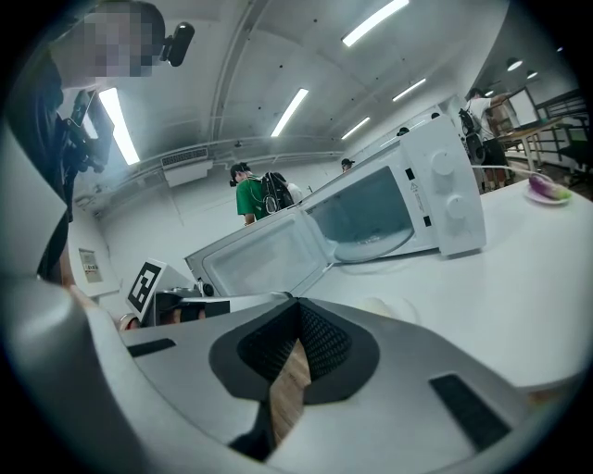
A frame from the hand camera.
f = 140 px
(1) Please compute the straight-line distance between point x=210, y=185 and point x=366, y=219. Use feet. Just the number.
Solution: 11.3
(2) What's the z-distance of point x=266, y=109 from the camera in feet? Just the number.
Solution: 8.7
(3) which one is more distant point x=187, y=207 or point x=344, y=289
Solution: point x=187, y=207
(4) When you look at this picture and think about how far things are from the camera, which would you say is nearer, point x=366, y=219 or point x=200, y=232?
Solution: point x=366, y=219
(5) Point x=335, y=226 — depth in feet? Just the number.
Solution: 1.9
